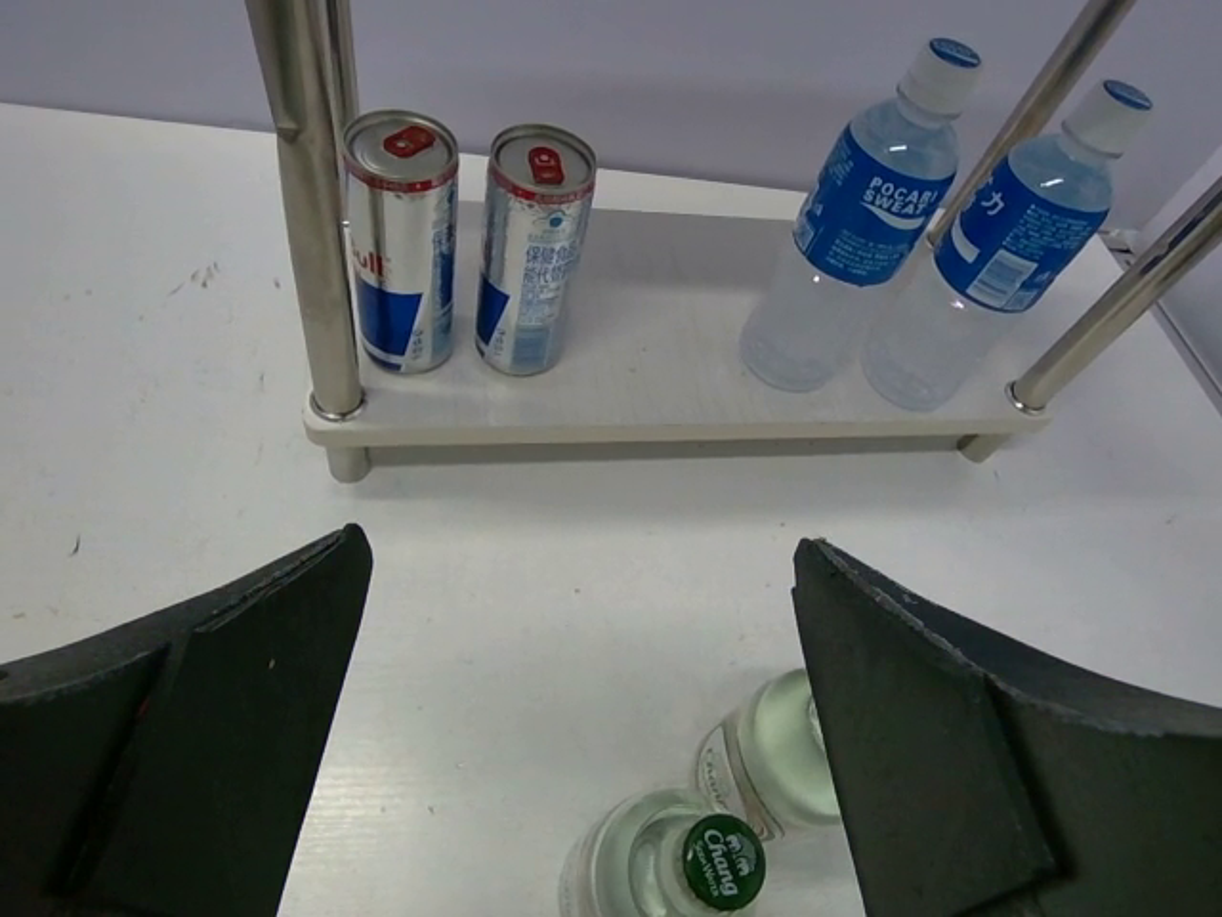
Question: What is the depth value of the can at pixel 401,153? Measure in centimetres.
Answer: 33.5 centimeters or so.

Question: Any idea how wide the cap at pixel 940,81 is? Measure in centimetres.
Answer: I'd put it at 2.9 centimeters.

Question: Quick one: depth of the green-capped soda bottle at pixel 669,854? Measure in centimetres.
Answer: Its depth is about 24.0 centimeters.

